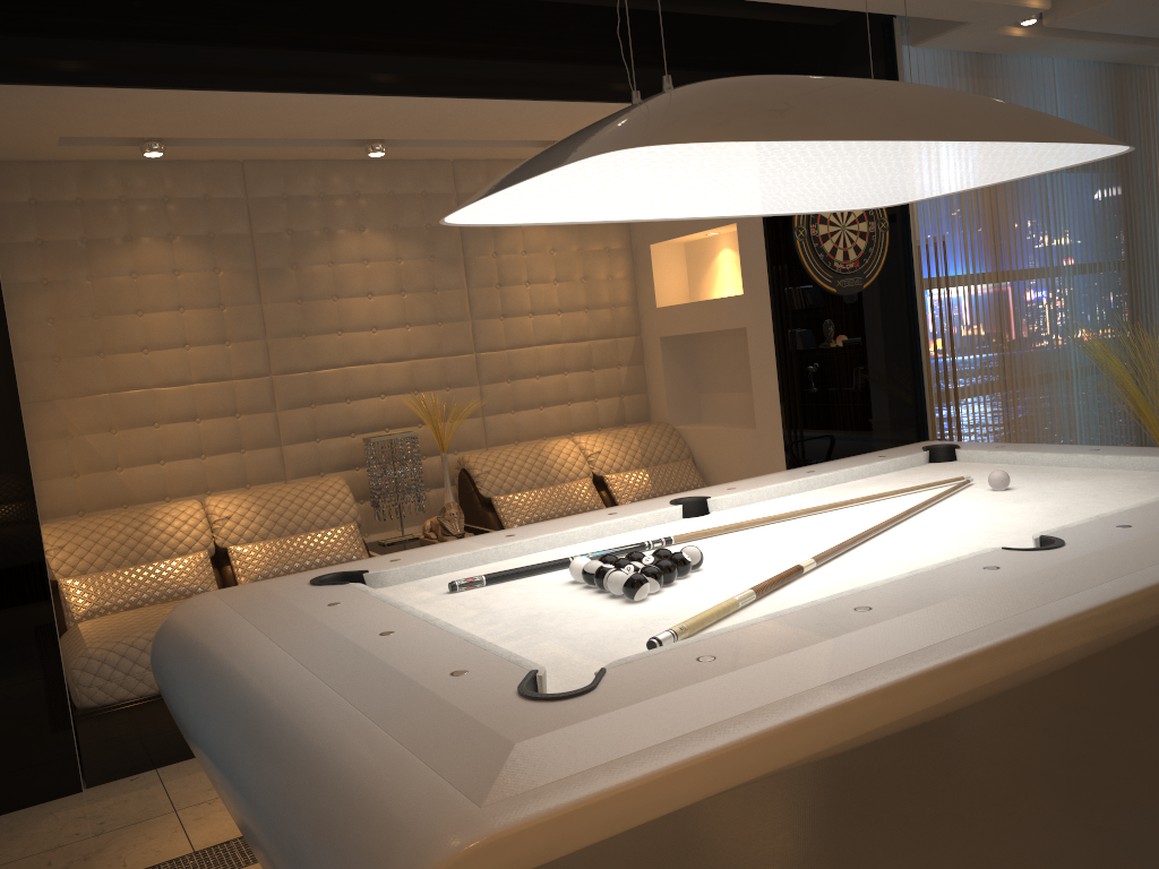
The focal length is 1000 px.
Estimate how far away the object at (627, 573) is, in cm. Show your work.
Endpoints: (570, 574), (702, 560)
Real size ≈ 28.9 cm
Size in pixels = √((702 − 570)² + (574 − 560)²) = 133 px
Distance = focal length × real size ÷ size in pixels = 1000 × 28.9 ÷ 133 = 217.3 cm
